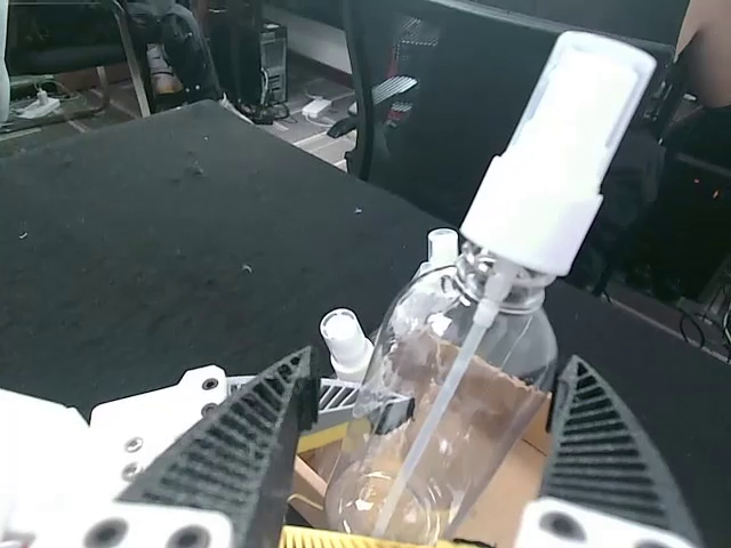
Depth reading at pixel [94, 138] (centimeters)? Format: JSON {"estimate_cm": 59}
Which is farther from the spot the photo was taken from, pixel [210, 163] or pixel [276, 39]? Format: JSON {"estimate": "pixel [276, 39]"}
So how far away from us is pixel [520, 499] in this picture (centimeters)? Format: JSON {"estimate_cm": 32}
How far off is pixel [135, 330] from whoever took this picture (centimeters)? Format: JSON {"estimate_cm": 40}
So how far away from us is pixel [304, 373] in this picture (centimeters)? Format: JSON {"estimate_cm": 12}
